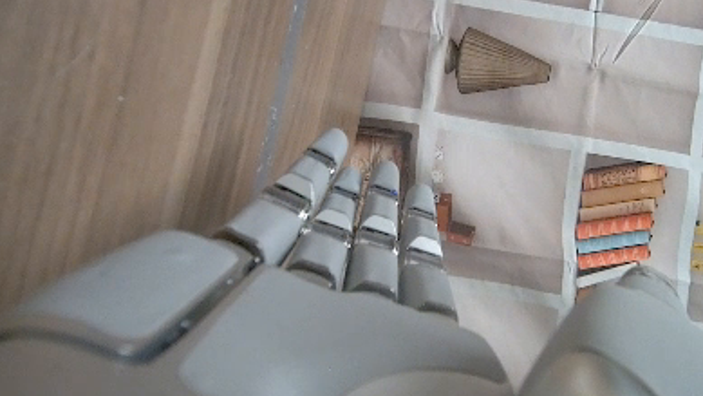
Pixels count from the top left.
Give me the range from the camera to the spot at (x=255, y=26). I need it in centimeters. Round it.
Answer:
21 centimeters
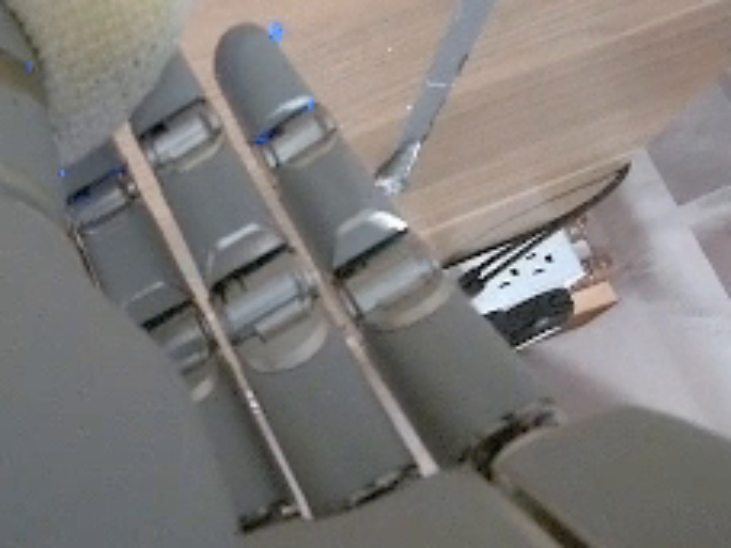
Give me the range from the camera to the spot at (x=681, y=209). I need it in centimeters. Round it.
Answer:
71 centimeters
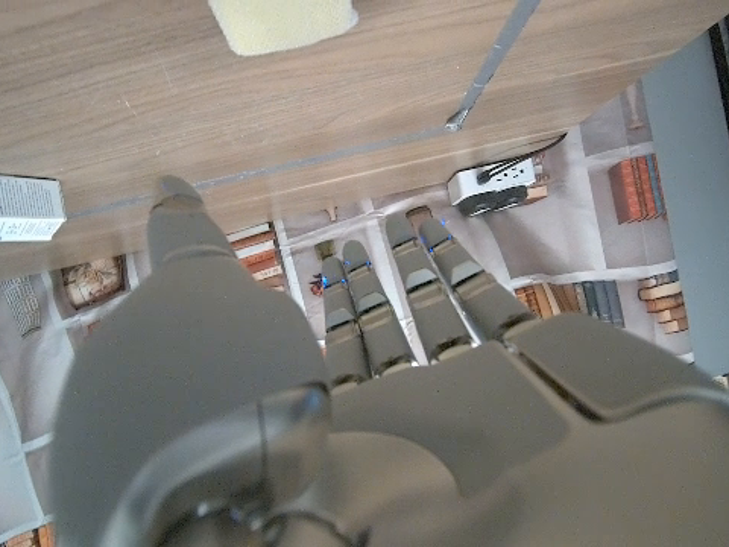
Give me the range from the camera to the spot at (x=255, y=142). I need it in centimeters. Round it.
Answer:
35 centimeters
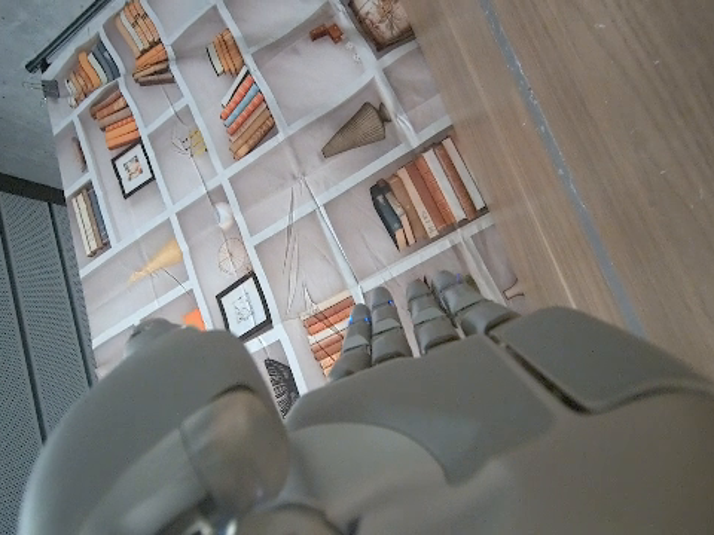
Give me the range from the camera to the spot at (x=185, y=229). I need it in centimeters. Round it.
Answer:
68 centimeters
